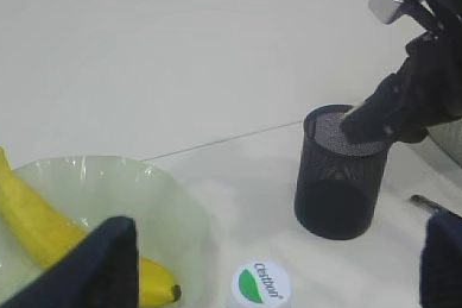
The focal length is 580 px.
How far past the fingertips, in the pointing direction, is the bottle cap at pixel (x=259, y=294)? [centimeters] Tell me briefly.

13.3 cm more.

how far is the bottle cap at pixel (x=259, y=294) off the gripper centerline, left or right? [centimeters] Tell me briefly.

Best guess: 0.8 cm to the left.

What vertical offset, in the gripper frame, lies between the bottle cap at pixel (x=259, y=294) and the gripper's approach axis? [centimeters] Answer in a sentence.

Moving 11.8 cm down aligns it.

